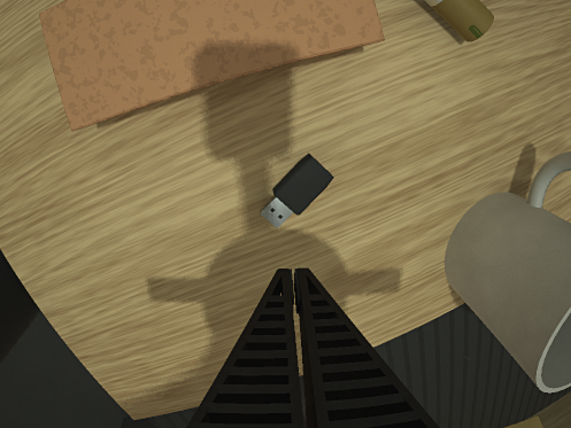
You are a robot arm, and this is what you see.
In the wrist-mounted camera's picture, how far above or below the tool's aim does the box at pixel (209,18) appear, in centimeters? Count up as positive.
8.9

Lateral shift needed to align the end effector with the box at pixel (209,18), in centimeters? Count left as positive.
3.1

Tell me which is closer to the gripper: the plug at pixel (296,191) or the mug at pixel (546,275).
plug

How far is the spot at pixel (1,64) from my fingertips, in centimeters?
18.2

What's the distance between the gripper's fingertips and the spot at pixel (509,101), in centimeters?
15.8

